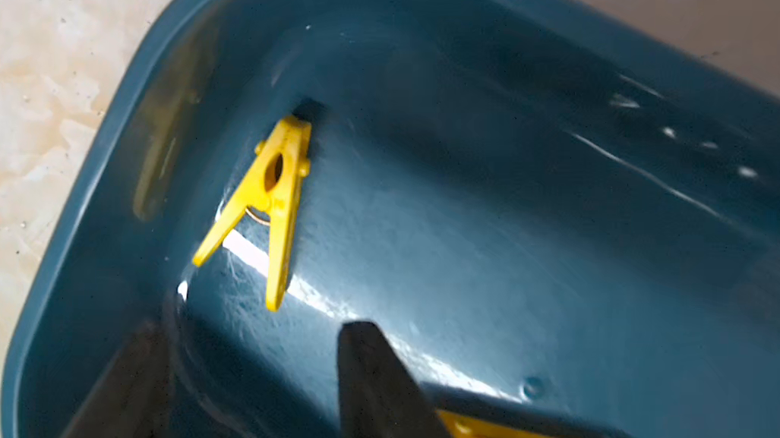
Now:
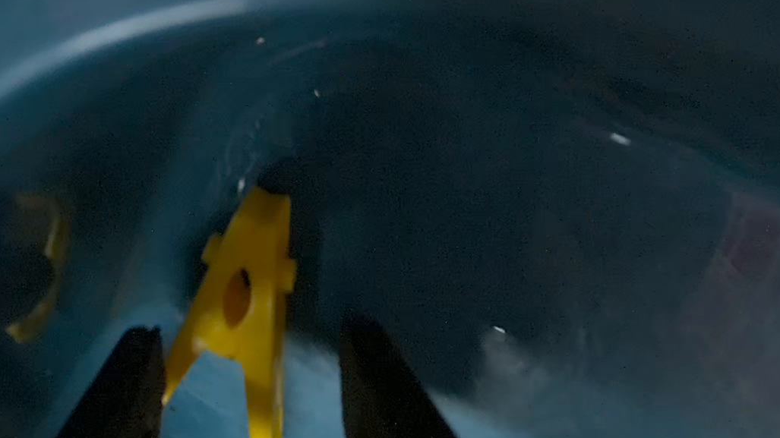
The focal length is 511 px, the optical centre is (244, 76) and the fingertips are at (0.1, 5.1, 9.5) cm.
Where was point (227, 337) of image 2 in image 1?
[264, 197]
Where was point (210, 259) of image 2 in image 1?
[259, 151]
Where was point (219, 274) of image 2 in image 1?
[264, 158]
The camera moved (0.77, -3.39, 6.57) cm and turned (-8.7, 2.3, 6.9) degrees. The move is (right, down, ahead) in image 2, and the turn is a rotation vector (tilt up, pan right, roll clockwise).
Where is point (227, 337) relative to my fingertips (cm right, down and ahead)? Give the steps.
Same point in image 1: (264, 197)
Lens distortion: small
With the camera's turn undone = (264, 197) rotated by (8.7, -2.3, -6.9) degrees = (253, 115)
Shift in y = 115 - 337 = -222 px
Pixels from centre = 115 - 76 = 39 px
Depth = (focal length * move down - pixels from centre * move ahead) / shift = (511 * (-3.39) - 39 * 6.57) / (-222) = (-1732.29 - 256.23) / (-222) = -1988.52 / (-222) = 9.0 cm
Right of the camera ~ -0.3 cm
Down from the camera ~ 4.3 cm
From the fingertips = (right, down, depth) - fingertips = (-0.3, 4.3, 9.0) - (0.1, 5.1, 9.5) = (-0.4, -0.8, -0.5) cm
Would closing now pinch that exact spot? yes
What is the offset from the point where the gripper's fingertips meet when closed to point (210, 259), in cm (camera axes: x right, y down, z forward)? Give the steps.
Same point in image 1: (259, 151)
Lens distortion: small
With the camera's turn undone = (259, 151) rotated by (8.7, -2.3, -6.9) degrees = (243, 72)
Shift in y = 72 - 259 = -187 px
Pixels from centre = 72 - 76 = -4 px
Depth = (focal length * move down - pixels from centre * move ahead) / shift = (511 * (-3.39) - (-4) * 6.57) / (-187) = (-1732.29 - (-26.28)) / (-187) = -1706.01 / (-187) = 9.1 cm
Right of the camera ~ -0.6 cm
Down from the camera ~ 3.0 cm
From the fingertips = (right, down, depth) - fingertips = (-0.6, 3.0, 9.1) - (0.1, 5.1, 9.5) = (-0.7, -2.1, -0.4) cm
Would closing now pinch that exact spot? no
